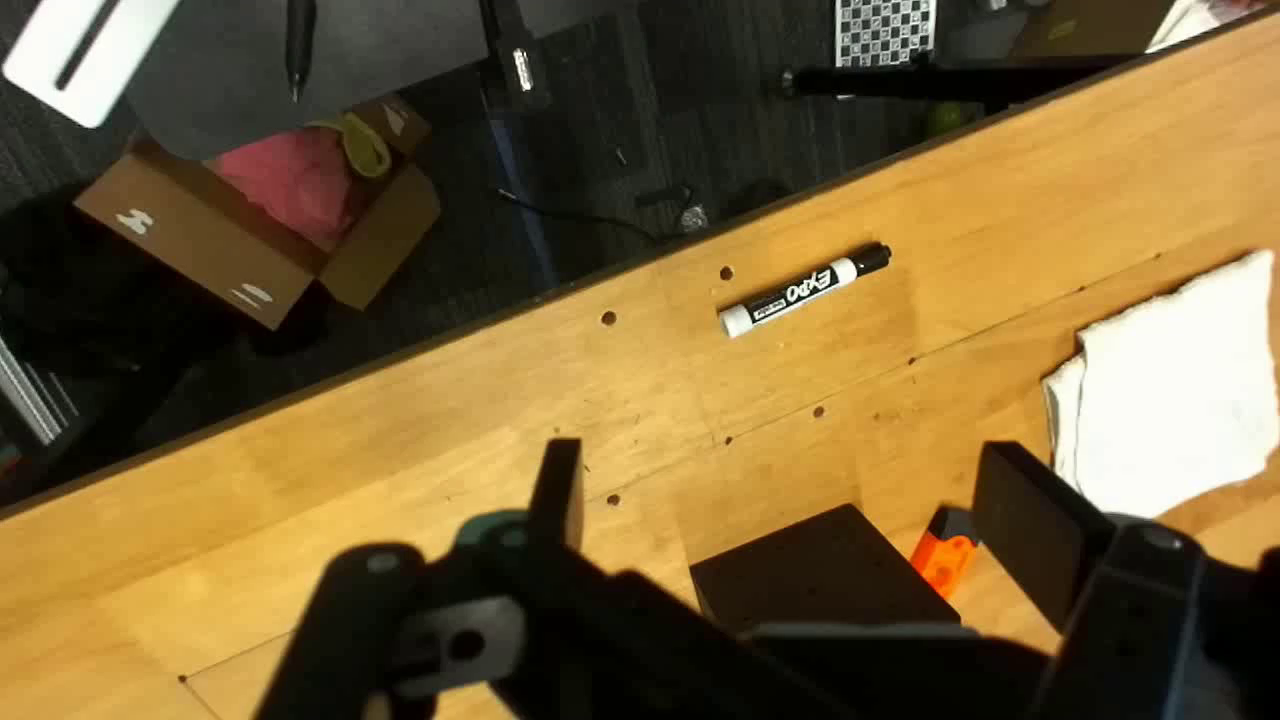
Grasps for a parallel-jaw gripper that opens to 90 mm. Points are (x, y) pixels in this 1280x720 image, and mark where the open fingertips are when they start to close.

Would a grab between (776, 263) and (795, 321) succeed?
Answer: Yes

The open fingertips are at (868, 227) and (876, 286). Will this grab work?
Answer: No

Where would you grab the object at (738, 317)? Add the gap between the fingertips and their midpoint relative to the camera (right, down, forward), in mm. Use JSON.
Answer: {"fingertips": [[796, 256], [811, 310]], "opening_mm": 40, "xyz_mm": [106, -52, 481]}

